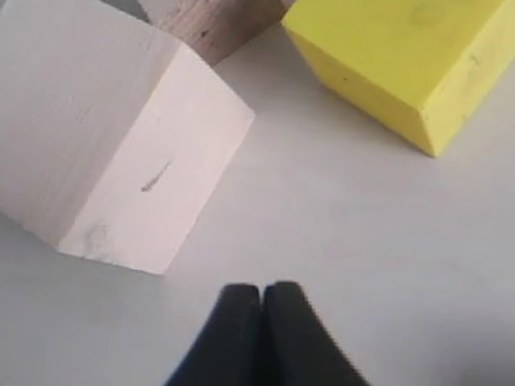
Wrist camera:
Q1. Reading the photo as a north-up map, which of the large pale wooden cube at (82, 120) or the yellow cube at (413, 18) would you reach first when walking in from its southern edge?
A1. the large pale wooden cube

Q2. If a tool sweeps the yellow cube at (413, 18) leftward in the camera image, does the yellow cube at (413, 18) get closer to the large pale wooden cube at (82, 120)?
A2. yes

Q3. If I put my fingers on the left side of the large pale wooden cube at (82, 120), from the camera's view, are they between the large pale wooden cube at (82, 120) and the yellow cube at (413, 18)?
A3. no

